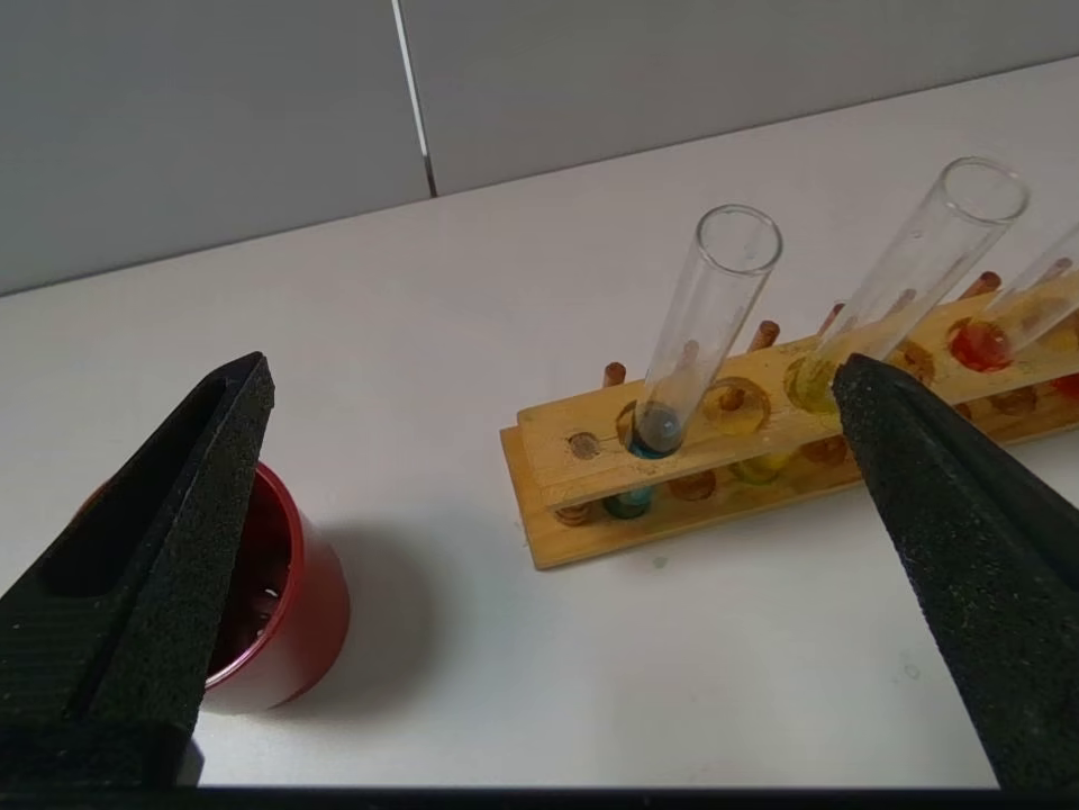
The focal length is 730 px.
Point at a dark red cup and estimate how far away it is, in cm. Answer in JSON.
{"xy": [289, 600], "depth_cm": 22.3}
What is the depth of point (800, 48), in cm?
38.4
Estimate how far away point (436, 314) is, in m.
0.381
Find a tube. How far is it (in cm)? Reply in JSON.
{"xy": [973, 204], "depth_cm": 15.7}
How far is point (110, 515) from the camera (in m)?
0.086
